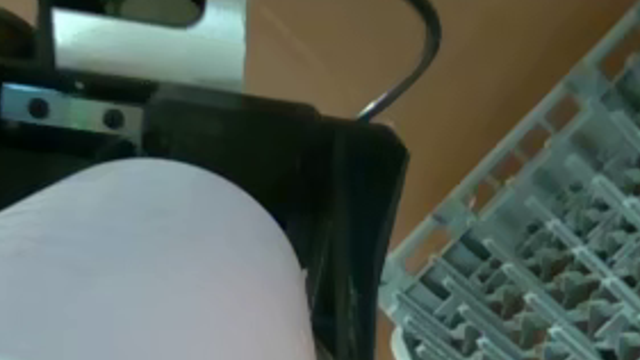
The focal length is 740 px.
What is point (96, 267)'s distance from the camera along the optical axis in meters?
0.086

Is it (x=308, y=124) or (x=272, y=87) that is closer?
(x=308, y=124)

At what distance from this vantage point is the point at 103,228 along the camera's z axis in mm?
99

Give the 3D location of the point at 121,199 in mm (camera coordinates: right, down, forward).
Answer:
(-30, 3, 113)

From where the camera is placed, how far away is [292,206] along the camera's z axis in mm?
209

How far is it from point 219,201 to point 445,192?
78.0cm

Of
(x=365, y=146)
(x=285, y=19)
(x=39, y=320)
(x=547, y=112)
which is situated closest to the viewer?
(x=39, y=320)

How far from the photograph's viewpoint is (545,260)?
705mm

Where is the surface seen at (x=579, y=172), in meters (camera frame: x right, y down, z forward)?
(0.258, -0.007, 0.735)

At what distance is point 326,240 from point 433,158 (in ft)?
2.307

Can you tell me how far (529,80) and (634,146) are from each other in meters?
0.175

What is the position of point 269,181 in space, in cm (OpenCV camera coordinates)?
(-1.4, 0.1, 20.5)

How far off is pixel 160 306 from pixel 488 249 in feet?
2.290

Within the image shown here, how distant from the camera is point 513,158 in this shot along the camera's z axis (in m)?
0.764

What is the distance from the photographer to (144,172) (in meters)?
0.130

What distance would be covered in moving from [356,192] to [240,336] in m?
0.100

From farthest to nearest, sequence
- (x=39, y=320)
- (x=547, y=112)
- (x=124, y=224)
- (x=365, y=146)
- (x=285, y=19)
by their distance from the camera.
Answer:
(x=285, y=19), (x=547, y=112), (x=365, y=146), (x=124, y=224), (x=39, y=320)

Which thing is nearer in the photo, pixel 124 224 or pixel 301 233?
pixel 124 224

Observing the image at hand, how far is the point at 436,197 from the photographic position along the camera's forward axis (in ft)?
2.920

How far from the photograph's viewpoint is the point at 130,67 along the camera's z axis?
21.2 cm

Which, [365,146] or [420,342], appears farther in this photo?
[420,342]

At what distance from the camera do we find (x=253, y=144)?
0.201 m

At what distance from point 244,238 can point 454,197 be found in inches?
26.40
